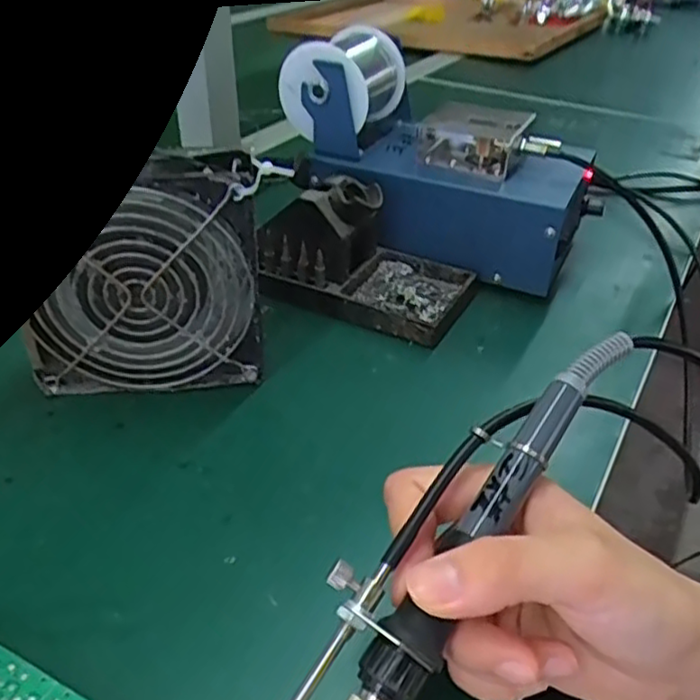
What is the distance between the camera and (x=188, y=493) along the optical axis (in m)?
0.32

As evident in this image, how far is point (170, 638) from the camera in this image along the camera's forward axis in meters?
0.26

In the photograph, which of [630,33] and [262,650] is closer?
[262,650]

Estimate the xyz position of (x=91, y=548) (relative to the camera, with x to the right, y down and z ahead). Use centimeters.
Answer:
(-11.0, 8.4, 29.3)

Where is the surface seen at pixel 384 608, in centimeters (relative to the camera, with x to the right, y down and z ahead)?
(1.1, 8.0, 21.4)

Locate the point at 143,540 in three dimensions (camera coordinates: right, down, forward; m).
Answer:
(-0.089, 0.082, 0.298)

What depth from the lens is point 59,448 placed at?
1.114 ft

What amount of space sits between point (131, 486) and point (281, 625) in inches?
4.03

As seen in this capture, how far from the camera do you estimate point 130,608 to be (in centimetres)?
27.2

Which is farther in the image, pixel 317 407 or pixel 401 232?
pixel 401 232

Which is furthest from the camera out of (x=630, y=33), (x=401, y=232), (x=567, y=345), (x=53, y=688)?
(x=630, y=33)

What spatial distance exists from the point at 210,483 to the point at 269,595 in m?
0.07

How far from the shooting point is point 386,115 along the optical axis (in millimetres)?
516

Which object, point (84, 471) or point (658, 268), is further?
point (658, 268)

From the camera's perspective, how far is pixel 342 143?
1.533 ft

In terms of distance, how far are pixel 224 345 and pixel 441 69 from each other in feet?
2.75

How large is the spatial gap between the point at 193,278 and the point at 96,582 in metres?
0.14

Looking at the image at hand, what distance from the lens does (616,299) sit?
47.2 centimetres

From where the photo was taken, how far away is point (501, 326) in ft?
1.42

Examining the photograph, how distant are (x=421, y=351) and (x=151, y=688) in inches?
9.33

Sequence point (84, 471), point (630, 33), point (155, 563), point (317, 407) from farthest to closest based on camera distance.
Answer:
point (630, 33)
point (317, 407)
point (84, 471)
point (155, 563)

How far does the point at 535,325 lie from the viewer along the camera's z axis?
0.44 m

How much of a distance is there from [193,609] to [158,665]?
0.081 feet
